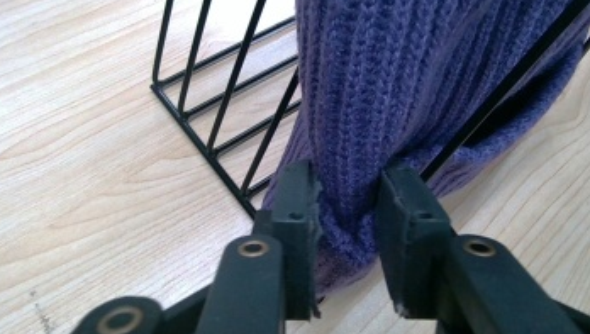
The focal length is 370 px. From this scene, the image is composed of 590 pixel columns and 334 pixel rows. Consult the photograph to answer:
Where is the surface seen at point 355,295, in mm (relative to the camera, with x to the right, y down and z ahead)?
(29, 61, 173)

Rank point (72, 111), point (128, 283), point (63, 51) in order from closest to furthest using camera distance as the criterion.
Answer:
point (128, 283) → point (72, 111) → point (63, 51)

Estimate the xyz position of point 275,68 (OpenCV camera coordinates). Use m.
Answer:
(-0.012, -0.064, 0.240)

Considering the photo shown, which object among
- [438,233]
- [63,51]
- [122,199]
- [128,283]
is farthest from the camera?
[63,51]

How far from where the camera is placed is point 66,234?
7.18 inches

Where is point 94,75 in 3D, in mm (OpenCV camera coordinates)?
(-125, -57, 233)

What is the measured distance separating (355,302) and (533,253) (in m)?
0.10

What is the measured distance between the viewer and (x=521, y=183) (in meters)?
0.21

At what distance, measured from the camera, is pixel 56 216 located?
187 millimetres

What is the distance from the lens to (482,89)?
0.09 m

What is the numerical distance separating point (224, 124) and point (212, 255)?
0.256 feet

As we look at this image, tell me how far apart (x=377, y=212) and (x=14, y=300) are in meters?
0.17

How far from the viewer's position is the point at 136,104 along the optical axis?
0.733ft

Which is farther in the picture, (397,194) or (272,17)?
(272,17)

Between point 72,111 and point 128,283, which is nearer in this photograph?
point 128,283

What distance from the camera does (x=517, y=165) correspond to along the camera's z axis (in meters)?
0.21

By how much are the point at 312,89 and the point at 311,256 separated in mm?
39

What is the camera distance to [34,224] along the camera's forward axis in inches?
7.26

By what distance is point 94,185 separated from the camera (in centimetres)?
19.6

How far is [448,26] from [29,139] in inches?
8.80

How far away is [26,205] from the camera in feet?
0.62

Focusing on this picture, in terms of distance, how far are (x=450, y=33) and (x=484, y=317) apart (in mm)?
57

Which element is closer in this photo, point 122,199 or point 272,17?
point 122,199
